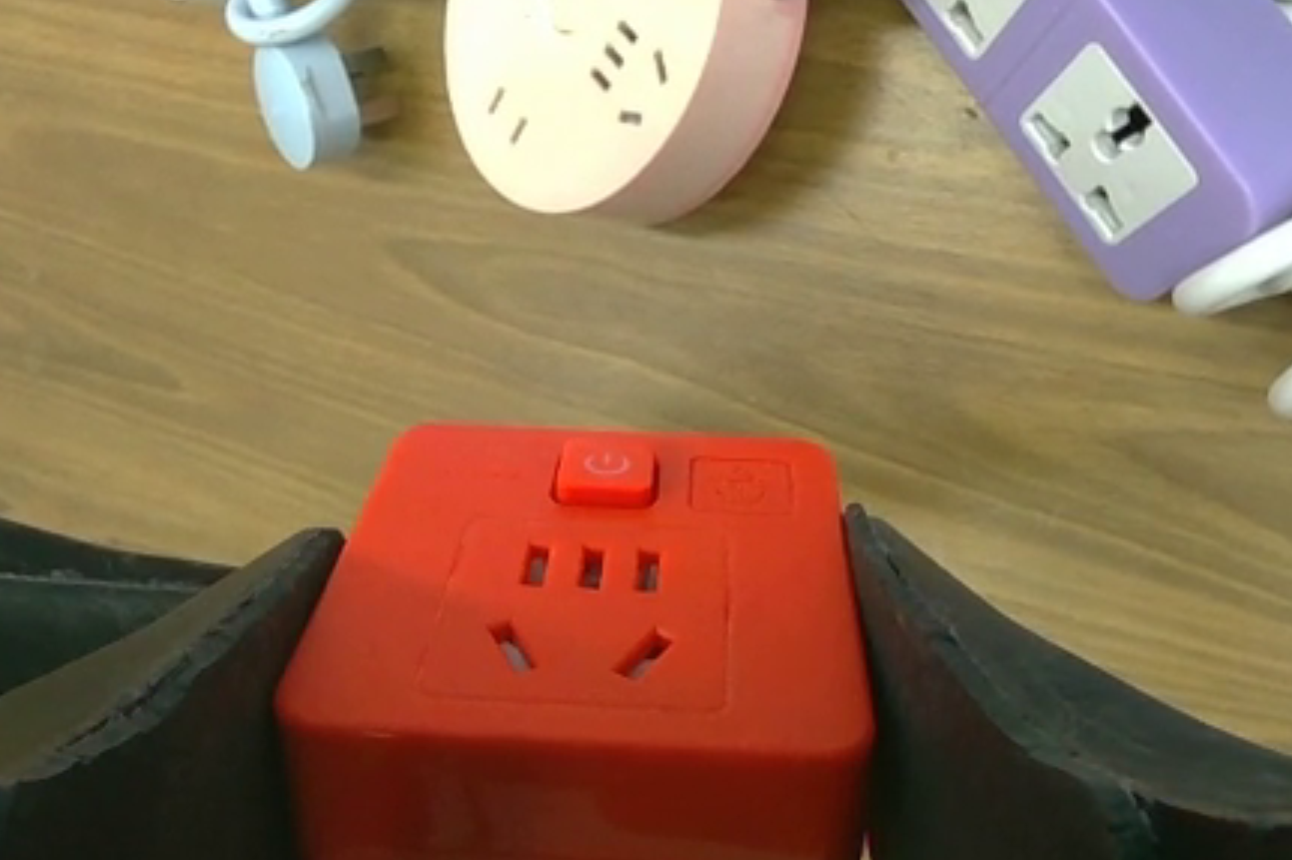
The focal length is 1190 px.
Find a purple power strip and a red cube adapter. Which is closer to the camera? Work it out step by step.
Purple power strip: pixel (1077, 64), depth: about 23.0 cm
Red cube adapter: pixel (583, 720), depth: about 11.3 cm
Comparison: 11.3 < 23.0
Closer to the camera: red cube adapter
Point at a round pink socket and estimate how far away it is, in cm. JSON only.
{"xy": [622, 4], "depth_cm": 26.6}
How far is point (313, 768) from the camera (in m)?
0.114
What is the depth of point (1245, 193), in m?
0.210
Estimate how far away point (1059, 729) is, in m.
0.082
